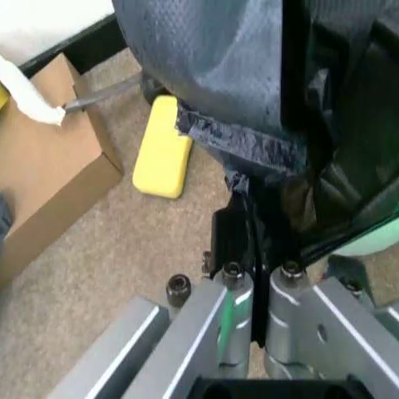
### Depth-wise, how much farther is pixel x=121, y=235 than pixel x=297, y=340?
A: 0.292 meters B: 0.505 meters
A: 0.292 meters

### what is distance of pixel x=327, y=350 to the camera
A: 0.017 meters B: 0.044 meters C: 0.027 meters D: 0.073 meters
D: 0.073 meters

### I'm checking: pixel x=217, y=199 further than 0.5 meters from the camera?
A: No B: Yes
A: No

### Is pixel x=139, y=197 or pixel x=275, y=294 the nearer one?
A: pixel x=139, y=197 B: pixel x=275, y=294
B: pixel x=275, y=294

### If I'm looking through this camera, how far away is pixel x=57, y=66?
A: 0.262 meters B: 0.440 meters
B: 0.440 meters

